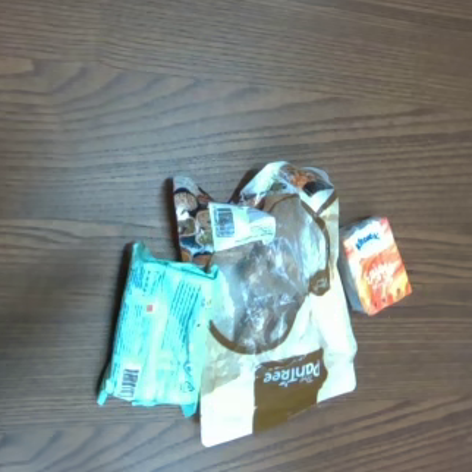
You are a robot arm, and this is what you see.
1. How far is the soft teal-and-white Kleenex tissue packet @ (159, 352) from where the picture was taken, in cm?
It's 36.3 centimetres away.
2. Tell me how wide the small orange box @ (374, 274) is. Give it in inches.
I'd say 2.2 inches.
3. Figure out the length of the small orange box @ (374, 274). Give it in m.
Best guess, 0.079 metres.
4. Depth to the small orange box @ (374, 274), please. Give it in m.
Roughly 0.413 metres from the viewpoint.
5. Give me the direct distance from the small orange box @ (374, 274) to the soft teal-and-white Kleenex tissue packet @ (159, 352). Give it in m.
About 0.197 metres.
